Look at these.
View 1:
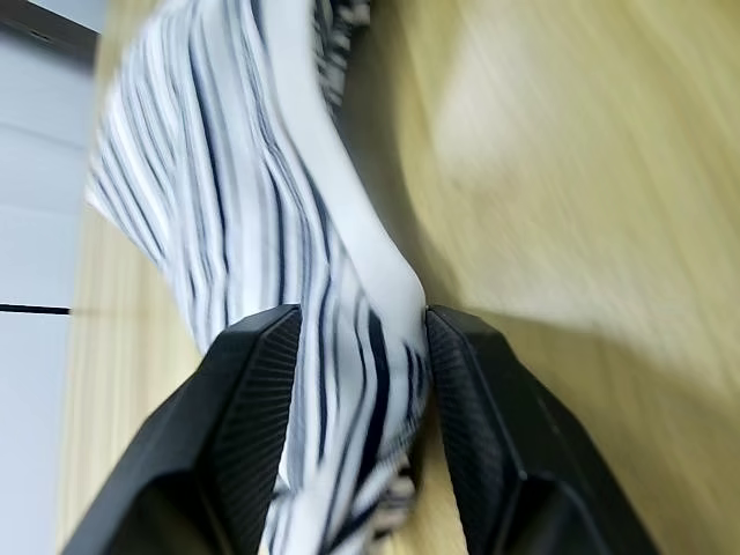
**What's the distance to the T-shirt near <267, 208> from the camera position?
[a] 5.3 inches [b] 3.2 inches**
[a]

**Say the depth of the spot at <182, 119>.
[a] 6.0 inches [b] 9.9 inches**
[a]

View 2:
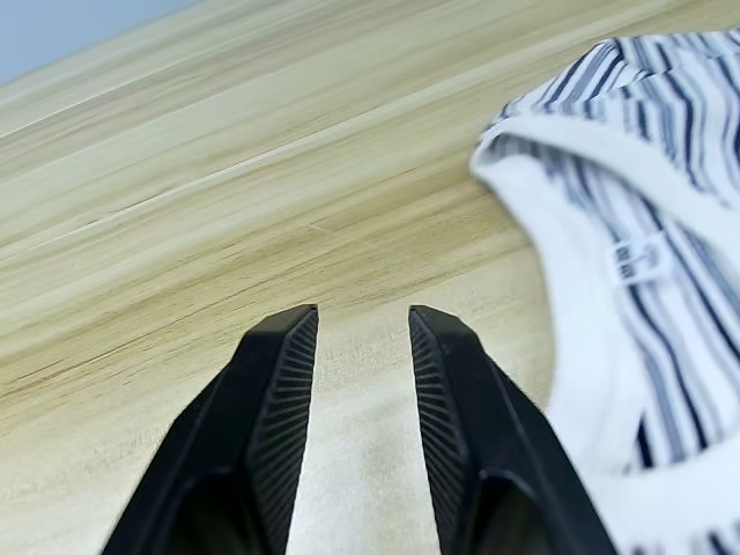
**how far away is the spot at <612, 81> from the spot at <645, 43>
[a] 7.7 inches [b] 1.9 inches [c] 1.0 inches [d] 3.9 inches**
[b]

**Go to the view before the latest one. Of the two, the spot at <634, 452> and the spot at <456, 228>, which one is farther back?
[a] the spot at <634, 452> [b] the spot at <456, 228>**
[b]

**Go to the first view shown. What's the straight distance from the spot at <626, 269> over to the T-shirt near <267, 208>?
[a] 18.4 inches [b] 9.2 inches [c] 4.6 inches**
[c]

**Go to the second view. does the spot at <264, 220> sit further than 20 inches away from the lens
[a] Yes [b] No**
[b]

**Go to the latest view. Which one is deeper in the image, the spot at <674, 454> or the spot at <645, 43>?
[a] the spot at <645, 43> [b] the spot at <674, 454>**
[a]

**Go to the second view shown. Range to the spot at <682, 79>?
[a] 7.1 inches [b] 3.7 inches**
[a]

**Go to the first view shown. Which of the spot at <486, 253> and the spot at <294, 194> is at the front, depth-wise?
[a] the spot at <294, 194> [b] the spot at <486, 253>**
[b]

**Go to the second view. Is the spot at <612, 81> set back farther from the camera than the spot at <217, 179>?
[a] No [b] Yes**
[a]

